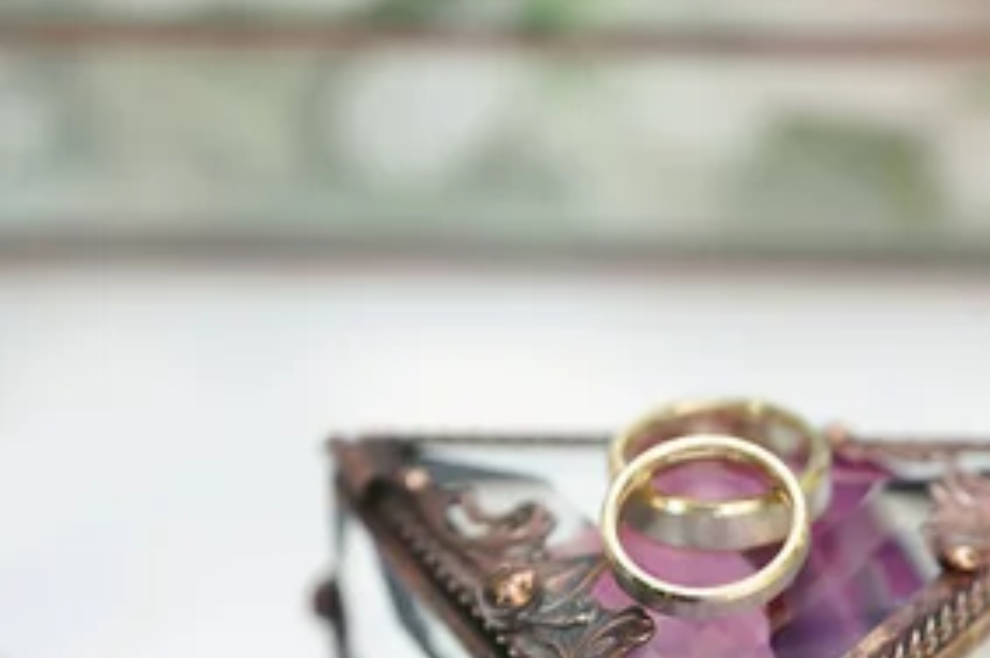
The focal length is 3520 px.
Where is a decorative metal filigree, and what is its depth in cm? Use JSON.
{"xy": [540, 600], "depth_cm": 33.6}
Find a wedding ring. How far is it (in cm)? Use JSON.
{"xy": [736, 509], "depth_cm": 33.7}
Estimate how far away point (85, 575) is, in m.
0.398
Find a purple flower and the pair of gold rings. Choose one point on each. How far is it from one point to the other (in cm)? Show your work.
Purple flower: pixel (697, 656), depth ≈ 32.9 cm
Pair of gold rings: pixel (715, 516), depth ≈ 33.7 cm
Gap across the image ≈ 1.3 cm
Depth gap = 33.7 - 32.9 = 0.8 cm
Distance = √(gap across the image² + depth gap²) = √(1.3² + 0.8²) = 1.5 cm
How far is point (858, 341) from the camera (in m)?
0.428
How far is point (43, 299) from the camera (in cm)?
43.7
